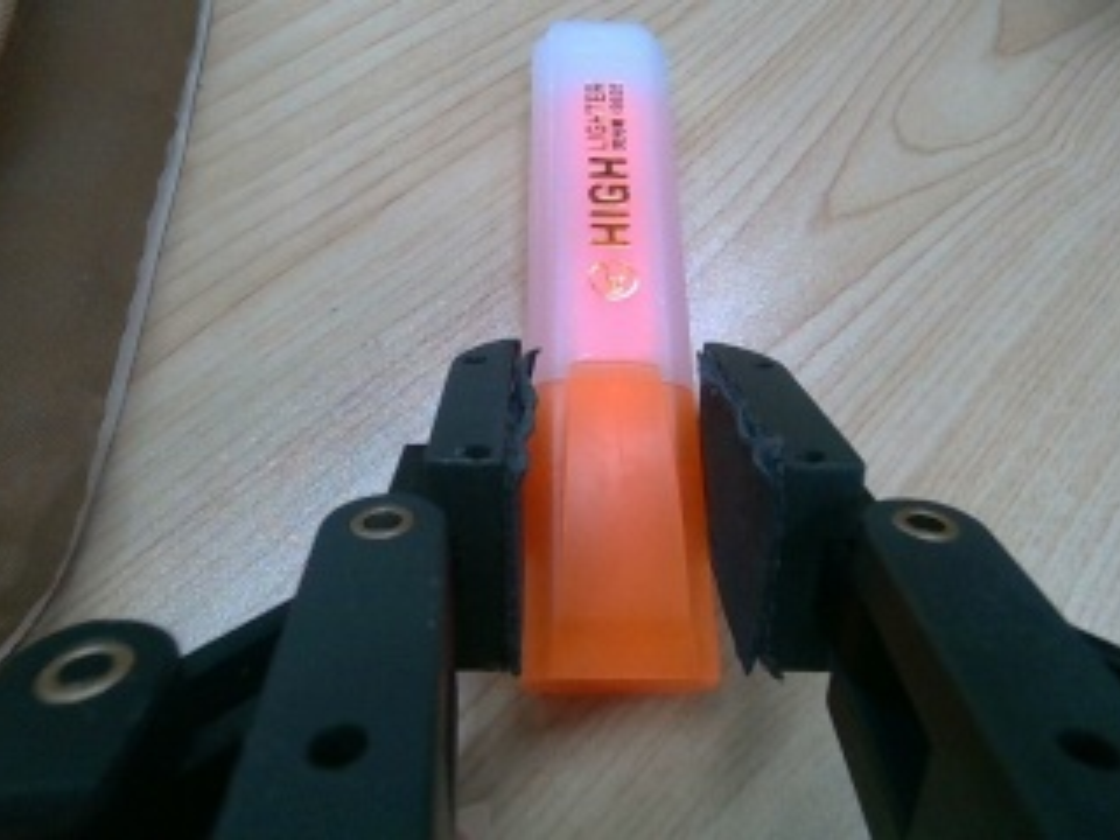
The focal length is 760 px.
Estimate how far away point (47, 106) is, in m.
0.111
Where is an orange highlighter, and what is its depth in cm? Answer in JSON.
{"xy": [617, 575], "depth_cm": 8.6}
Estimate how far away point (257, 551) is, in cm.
10.5
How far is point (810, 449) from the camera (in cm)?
7.7
